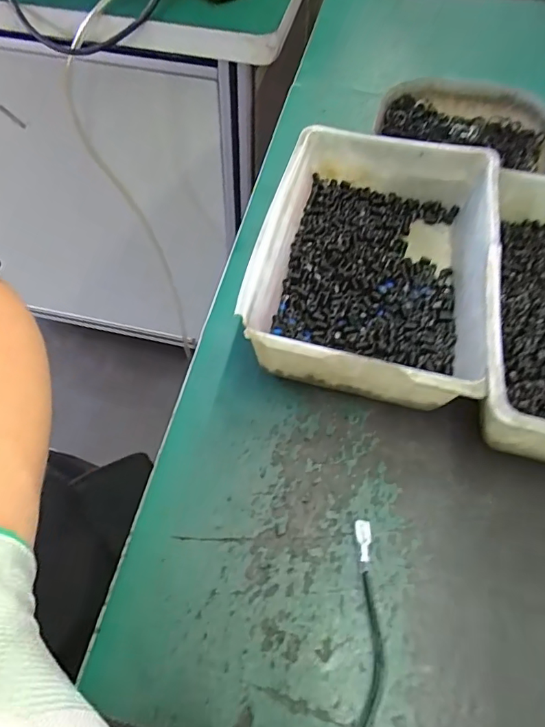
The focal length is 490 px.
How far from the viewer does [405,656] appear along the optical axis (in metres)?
0.23

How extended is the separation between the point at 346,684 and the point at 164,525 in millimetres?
113

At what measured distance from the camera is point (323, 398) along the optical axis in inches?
11.72

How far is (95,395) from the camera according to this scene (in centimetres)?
124.1

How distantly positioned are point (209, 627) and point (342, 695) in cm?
6.7

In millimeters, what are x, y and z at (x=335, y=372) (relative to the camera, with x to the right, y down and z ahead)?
(35, 5, 273)

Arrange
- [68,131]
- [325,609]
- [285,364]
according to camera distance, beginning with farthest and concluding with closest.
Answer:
[68,131] → [285,364] → [325,609]

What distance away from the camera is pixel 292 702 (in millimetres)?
215

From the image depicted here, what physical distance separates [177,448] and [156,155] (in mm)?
542

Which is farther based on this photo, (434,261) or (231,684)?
(434,261)

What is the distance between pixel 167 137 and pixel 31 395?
1.710 feet

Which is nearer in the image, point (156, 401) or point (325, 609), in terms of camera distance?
point (325, 609)

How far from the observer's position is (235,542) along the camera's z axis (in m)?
0.25

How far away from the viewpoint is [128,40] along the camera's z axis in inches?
21.55

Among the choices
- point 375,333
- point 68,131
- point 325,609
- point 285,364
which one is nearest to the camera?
point 325,609

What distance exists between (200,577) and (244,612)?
27 mm

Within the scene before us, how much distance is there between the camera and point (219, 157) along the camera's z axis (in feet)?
2.20

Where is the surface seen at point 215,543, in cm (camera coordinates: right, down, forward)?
(-2.9, 9.2, 25.2)

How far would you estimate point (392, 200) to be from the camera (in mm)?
371

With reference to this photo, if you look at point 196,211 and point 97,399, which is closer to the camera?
point 196,211

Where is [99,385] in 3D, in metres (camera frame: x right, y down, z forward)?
(-0.436, 0.055, 1.238)

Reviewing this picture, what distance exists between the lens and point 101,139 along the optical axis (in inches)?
26.78

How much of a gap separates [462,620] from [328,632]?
6.4 cm
